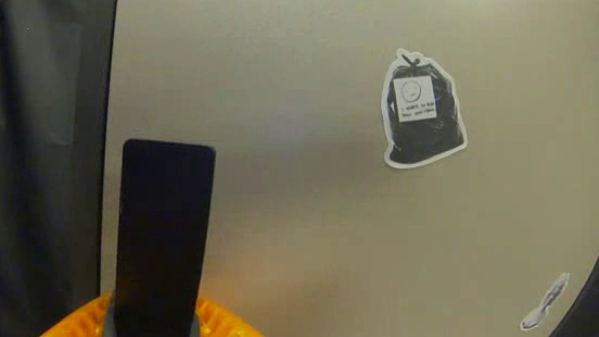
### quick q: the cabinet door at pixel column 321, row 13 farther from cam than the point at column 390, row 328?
no

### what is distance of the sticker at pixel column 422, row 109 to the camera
around 15.3cm

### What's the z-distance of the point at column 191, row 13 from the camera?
around 13.4cm

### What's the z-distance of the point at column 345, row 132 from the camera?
around 14.9cm

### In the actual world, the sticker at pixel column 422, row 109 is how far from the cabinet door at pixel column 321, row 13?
around 6.5cm

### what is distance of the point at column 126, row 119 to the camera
around 13.6cm

